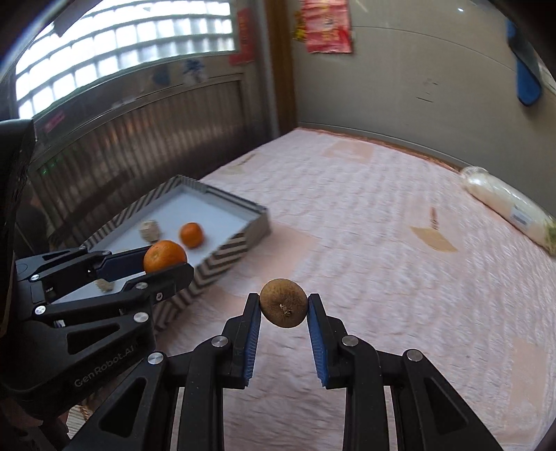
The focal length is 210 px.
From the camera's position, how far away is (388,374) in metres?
0.062

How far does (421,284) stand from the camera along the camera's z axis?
19.2cm

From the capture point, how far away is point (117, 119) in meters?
0.296

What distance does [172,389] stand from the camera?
0.197 feet

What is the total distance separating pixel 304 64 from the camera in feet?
1.832

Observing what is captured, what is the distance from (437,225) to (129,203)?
611 mm

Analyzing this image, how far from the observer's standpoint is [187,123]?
0.450m

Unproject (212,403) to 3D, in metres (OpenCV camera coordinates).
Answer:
(-0.019, 0.045, 0.047)

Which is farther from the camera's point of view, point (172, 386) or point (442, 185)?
point (442, 185)

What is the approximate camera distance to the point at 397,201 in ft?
0.987

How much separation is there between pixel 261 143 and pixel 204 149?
247mm

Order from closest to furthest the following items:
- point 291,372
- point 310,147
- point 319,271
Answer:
point 291,372 < point 319,271 < point 310,147

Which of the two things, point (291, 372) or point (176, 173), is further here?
point (176, 173)

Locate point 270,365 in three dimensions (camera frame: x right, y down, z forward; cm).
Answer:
(-0.7, 9.6, 15.5)

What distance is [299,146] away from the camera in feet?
1.588

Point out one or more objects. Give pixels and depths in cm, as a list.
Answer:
- tray (222, 263): 21.7 cm
- brown kiwi (283, 307): 10.8 cm
- pink bedspread (382, 243): 24.1 cm

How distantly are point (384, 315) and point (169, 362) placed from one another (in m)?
0.179

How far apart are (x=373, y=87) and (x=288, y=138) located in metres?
0.350
